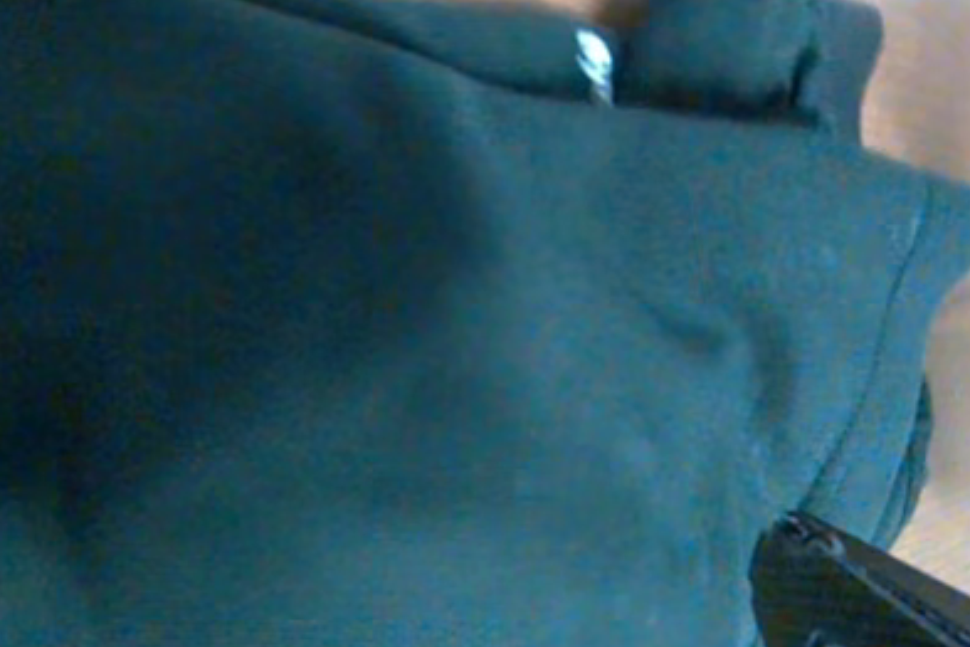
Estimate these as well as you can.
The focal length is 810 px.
**How far is the fabric located at (376, 349) in front of your fingers, counting only the direction they point?**
2.9 inches

